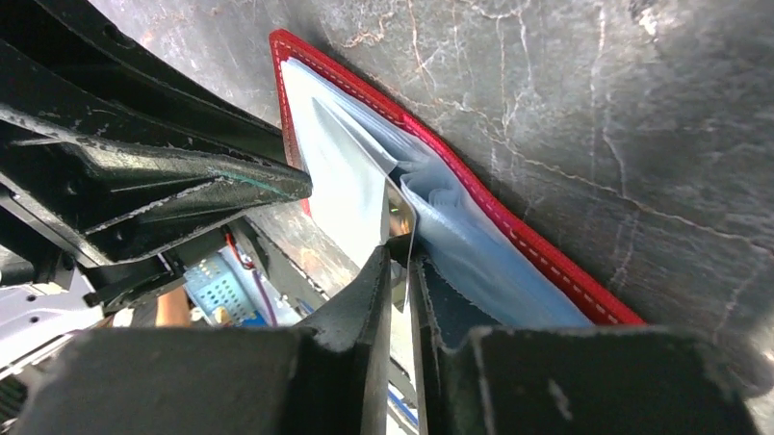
In the direction the gripper is pointing, how far off is the card holder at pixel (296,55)? Give it in m. Round it.
0.04

What side-to-side motion aligns the claw with the card holder? Give it in m. Round it.
left 0.04

